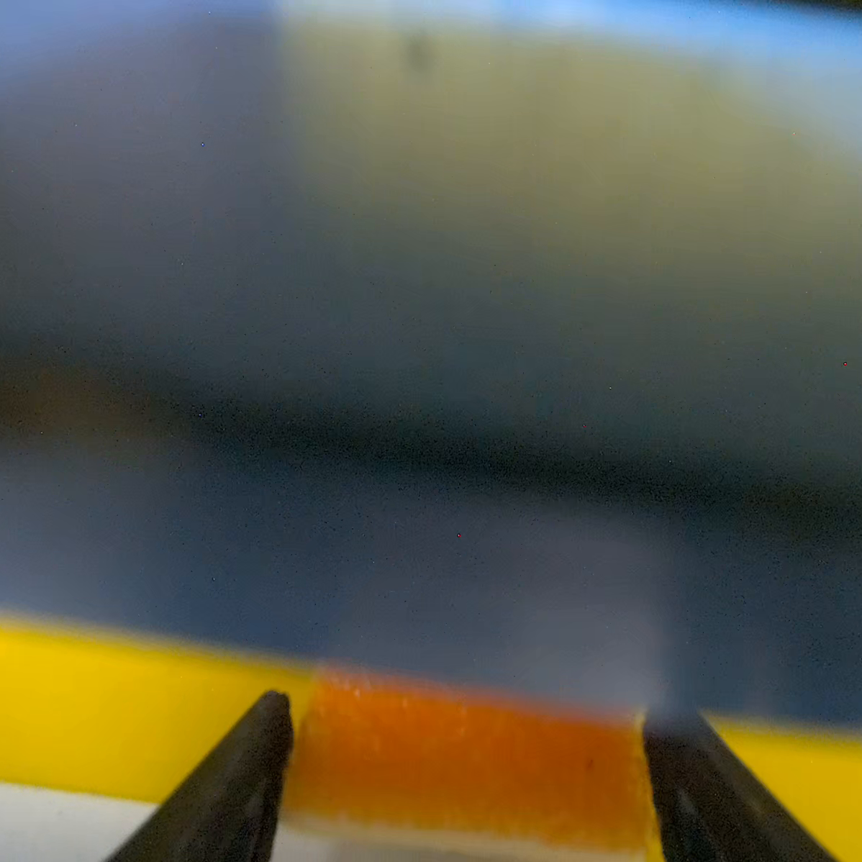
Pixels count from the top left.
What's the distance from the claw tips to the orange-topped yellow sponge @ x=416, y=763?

about 0.5 inches

